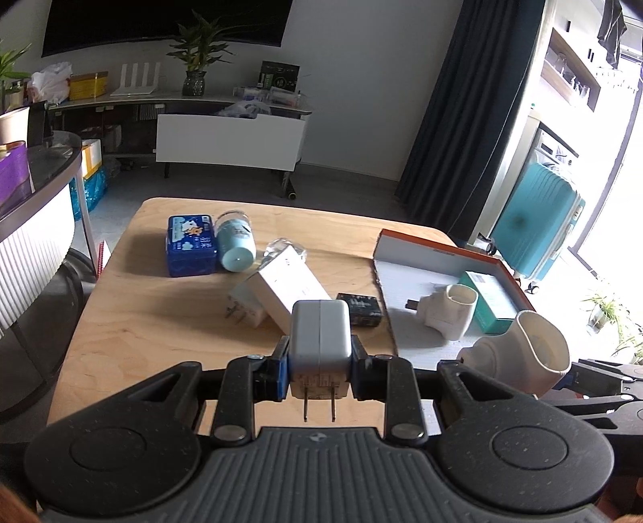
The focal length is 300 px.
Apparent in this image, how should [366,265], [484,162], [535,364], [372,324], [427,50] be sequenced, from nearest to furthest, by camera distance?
[535,364] < [372,324] < [366,265] < [484,162] < [427,50]

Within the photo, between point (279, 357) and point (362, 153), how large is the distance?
1737mm

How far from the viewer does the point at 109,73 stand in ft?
3.202

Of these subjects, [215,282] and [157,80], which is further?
[157,80]

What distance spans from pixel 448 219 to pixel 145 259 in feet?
4.278

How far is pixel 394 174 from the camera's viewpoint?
177.1 centimetres

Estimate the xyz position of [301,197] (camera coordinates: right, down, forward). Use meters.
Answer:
(-0.092, -0.389, 1.439)

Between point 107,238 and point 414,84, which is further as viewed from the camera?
point 414,84

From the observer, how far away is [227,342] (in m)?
0.261

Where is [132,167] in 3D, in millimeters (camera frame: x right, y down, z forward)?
(-1013, -587, 1312)

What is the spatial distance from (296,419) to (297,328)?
0.130 meters

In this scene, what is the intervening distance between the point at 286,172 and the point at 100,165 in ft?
2.887

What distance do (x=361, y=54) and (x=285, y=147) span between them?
0.738 meters

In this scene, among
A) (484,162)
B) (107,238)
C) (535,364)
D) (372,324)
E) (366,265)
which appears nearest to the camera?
(535,364)

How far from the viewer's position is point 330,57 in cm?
123.9

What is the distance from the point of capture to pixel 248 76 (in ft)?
4.051

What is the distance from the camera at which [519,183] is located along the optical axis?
4.560 ft

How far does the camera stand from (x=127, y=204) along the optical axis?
1065mm

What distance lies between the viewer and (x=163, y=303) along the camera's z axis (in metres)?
0.275

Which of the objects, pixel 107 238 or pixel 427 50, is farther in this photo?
pixel 427 50

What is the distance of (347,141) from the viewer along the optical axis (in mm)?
1590

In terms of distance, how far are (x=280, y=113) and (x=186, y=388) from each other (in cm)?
127.4

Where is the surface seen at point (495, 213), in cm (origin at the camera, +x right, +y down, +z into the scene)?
(106.2, -38.4, 156.2)
